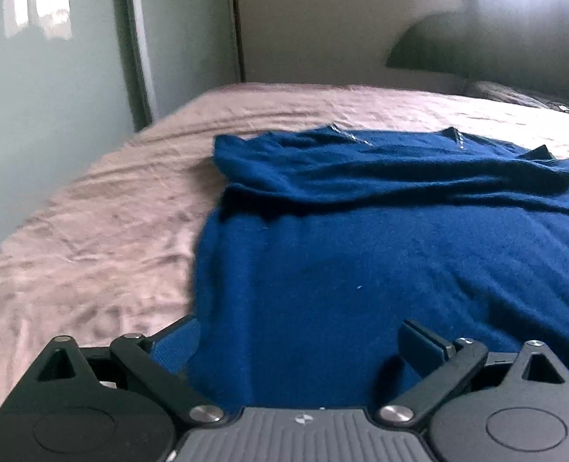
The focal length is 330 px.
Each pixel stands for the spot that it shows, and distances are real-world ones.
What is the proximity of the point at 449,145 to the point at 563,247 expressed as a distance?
23.2cm

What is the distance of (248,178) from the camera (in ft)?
0.930

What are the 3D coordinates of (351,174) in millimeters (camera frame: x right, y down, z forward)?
(63, -54, 301)

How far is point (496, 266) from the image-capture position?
18.8 cm

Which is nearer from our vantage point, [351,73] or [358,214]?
[358,214]

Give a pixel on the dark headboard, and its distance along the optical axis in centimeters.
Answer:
(537, 35), 101.6 centimeters

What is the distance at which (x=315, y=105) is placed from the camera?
0.583m

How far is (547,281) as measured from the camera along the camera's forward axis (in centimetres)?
16.9

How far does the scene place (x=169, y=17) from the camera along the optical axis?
0.924m

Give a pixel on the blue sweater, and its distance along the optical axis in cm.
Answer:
(394,248), 21.6 cm

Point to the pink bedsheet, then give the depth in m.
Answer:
(90, 231), 0.272 m

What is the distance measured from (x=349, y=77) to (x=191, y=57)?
0.776 metres

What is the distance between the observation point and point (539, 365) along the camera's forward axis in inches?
2.82

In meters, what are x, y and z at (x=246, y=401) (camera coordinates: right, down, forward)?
(-0.017, 0.074, 0.128)

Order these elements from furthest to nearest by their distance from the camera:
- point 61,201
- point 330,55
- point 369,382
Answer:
point 330,55
point 61,201
point 369,382

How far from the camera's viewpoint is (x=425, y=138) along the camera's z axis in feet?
1.353

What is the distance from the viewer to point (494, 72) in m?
1.215

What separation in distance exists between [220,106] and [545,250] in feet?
2.049

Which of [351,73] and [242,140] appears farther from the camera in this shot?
[351,73]

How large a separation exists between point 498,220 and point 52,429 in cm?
30.4
